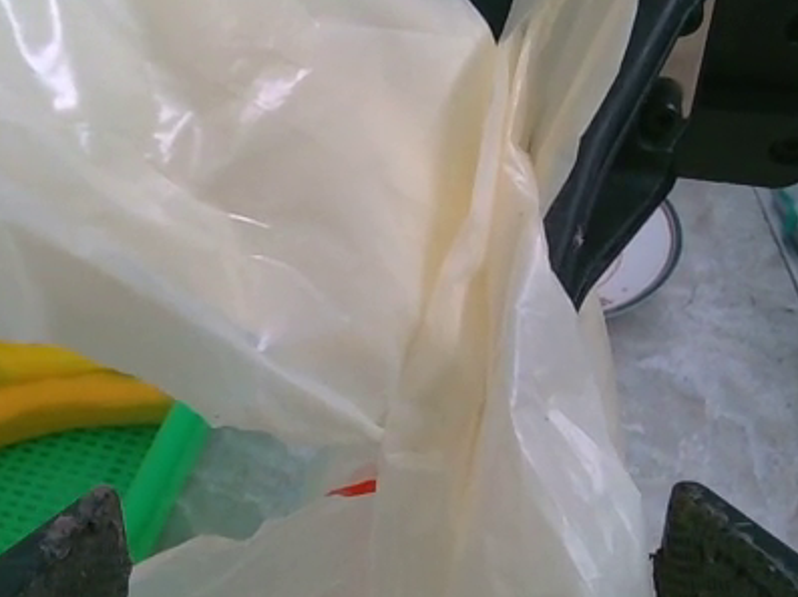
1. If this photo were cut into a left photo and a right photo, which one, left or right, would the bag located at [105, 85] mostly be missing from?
Right.
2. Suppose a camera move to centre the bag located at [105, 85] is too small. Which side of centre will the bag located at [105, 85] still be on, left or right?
Left.
